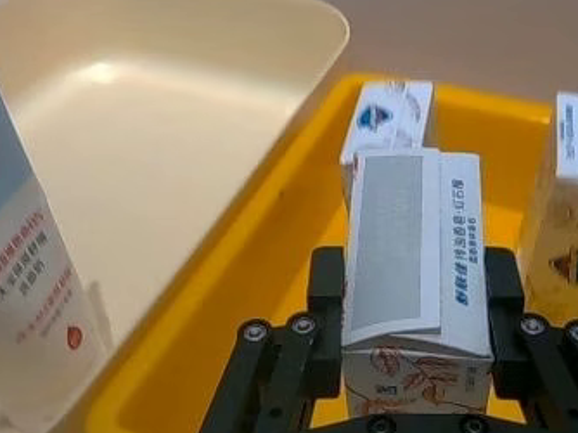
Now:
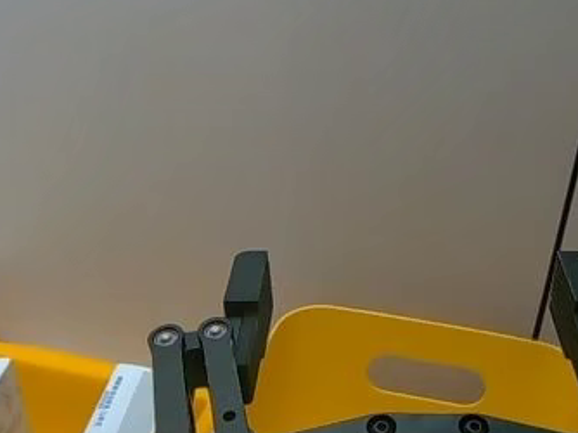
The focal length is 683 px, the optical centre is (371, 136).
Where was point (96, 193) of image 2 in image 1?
out of view
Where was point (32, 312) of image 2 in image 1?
[390, 54]
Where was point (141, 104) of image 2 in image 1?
out of view
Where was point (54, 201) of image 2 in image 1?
out of view
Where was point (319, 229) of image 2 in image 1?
out of view
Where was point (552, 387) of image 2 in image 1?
out of view
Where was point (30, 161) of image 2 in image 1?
out of view
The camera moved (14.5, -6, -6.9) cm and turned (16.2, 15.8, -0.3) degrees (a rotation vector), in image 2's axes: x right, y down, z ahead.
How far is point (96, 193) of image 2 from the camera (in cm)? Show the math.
Match in image 1: out of view, so can't triangulate
Estimated depth ≈ 47.3 cm
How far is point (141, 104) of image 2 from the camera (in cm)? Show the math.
Match in image 1: out of view, so can't triangulate
Estimated depth ≈ 44.6 cm
